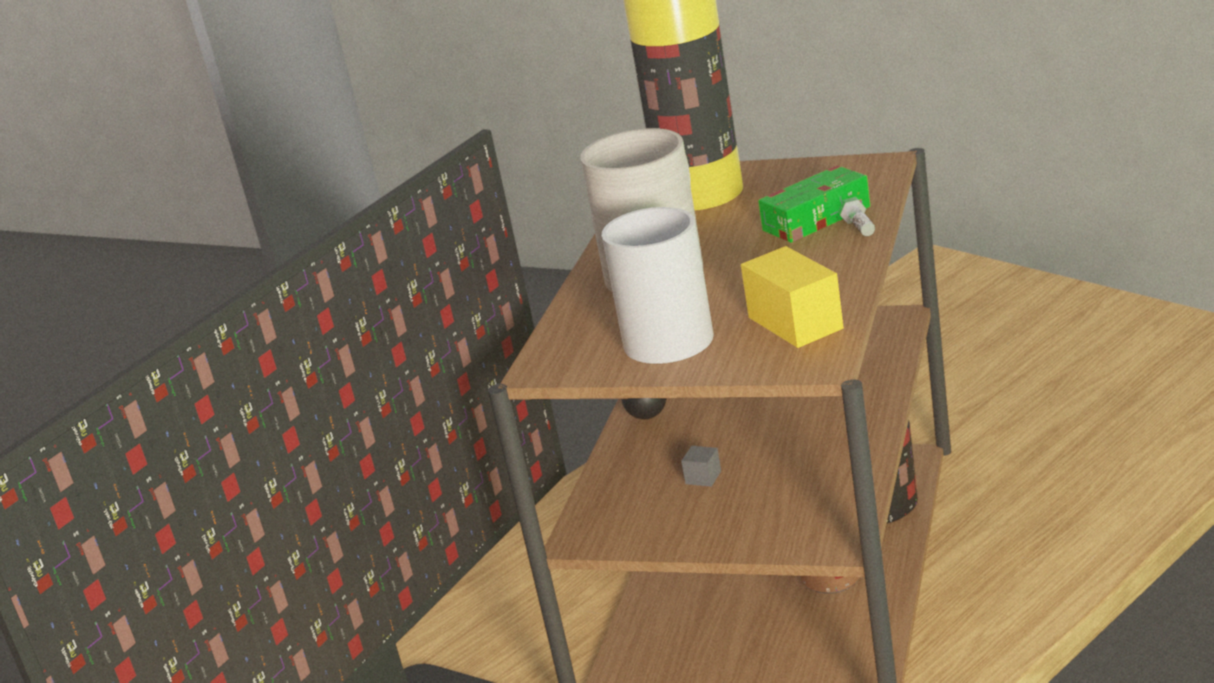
Prompt: Where along the depth axis is the spot at (861, 61), counting from the camera (meters)?
Response: 3.36 m.

Prompt: How far is the block seen at (792, 296) to the mug seen at (658, 284) (meters)?
Response: 0.09 m.

Prompt: depth from camera for the block seen at (792, 296)
Measure in meters.
Response: 1.15 m.

Prompt: Need depth of the box seen at (812, 203) from the camera. Measure in meters.
Response: 1.32 m.

Prompt: For this photo, is the spot at (193, 285) or the mug seen at (658, 284) closer to the camera?
Response: The mug seen at (658, 284).

Prompt: The spot at (251, 34) and the bolt seen at (856, 216): distance (meters)?
Response: 2.77 m.

Prompt: does the camera sit more than 0.6 m from the bolt seen at (856, 216)
Response: Yep.

